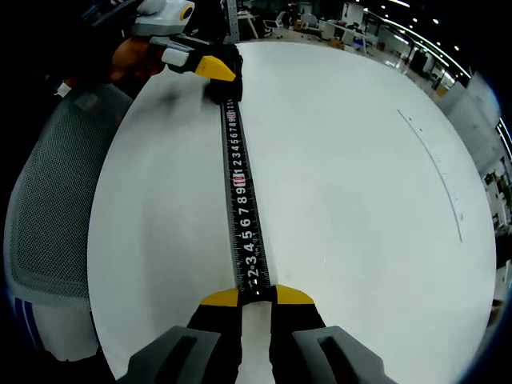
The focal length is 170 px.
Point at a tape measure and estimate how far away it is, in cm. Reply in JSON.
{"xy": [248, 248], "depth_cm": 11.8}
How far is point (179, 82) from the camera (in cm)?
25.9
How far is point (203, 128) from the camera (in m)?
0.19
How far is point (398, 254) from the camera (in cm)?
13.1
